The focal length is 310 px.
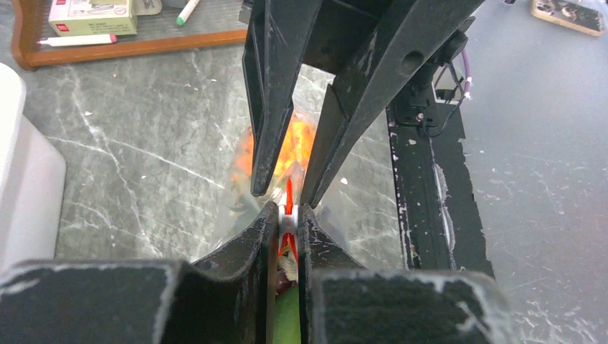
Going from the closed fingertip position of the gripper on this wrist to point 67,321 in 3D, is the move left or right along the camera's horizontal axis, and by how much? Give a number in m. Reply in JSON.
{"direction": "left", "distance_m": 0.018}

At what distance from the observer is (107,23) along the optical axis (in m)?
0.47

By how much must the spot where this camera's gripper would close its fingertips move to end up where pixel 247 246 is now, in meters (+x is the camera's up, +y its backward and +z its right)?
(-0.004, 0.057, -0.011)

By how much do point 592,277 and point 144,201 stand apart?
59.7cm

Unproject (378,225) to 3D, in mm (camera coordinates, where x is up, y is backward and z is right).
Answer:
(-69, -414, 100)

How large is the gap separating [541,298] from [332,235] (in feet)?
0.90

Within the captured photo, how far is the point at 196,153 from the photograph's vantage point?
1.432ft

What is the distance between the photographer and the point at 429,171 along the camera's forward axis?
1.489 ft

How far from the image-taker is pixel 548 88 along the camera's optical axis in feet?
1.81

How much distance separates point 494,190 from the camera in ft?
1.47

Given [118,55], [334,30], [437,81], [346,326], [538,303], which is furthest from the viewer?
[437,81]

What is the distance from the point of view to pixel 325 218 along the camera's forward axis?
411 millimetres

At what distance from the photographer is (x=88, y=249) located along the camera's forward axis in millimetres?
369

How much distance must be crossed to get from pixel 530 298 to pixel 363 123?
0.41m

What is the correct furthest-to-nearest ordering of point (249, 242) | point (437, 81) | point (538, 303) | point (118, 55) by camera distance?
point (437, 81) > point (118, 55) > point (538, 303) > point (249, 242)

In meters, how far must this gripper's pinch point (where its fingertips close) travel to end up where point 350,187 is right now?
0.29

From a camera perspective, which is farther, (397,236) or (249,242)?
(397,236)

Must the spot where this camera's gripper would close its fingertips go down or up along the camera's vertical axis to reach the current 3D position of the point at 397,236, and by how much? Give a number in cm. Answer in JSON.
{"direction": "down", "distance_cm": 6.6}

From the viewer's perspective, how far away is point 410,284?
0.109ft

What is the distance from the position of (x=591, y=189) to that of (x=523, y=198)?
0.12 metres

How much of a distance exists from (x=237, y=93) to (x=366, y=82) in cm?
39.8

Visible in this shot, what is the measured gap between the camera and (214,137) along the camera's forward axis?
45.0cm

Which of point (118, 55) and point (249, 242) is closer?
point (249, 242)

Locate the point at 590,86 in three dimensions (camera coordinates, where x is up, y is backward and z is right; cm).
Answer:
(16.1, -56.3, 52.8)

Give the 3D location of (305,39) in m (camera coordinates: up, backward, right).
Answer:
(0.048, -0.110, 0.001)

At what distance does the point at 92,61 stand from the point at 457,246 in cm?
61.2

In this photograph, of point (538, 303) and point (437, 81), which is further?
point (437, 81)
